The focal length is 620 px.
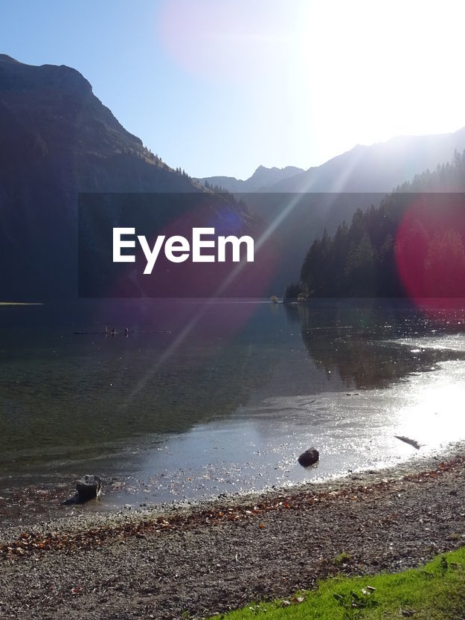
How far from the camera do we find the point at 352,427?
38.6m

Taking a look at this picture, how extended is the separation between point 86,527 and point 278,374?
39.6 m

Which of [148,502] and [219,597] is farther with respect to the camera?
[148,502]

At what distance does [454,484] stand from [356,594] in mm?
13519

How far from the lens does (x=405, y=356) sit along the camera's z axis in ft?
234

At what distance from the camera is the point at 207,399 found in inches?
1897

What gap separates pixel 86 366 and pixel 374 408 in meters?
33.2

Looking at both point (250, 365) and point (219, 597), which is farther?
point (250, 365)

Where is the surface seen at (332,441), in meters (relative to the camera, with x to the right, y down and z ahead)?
(5.39, 7.12, 35.23)

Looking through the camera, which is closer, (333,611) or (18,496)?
(333,611)

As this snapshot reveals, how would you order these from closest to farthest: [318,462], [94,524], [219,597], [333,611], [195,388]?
[333,611] < [219,597] < [94,524] < [318,462] < [195,388]

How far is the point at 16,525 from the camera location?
2320cm

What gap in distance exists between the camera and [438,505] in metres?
21.8

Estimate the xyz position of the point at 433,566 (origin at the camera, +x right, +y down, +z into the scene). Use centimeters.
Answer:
(418, 536, 1407)

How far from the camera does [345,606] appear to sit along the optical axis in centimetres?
1235

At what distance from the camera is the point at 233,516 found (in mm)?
22739

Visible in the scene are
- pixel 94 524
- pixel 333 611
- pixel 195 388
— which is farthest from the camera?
pixel 195 388

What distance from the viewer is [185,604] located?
1456 centimetres

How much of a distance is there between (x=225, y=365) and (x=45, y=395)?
21.9 meters

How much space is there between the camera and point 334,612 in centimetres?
1214

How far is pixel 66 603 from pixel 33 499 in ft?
38.0

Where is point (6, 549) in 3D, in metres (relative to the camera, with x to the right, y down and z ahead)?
(-7.15, 7.53, 19.92)

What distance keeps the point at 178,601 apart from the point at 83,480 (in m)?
12.7
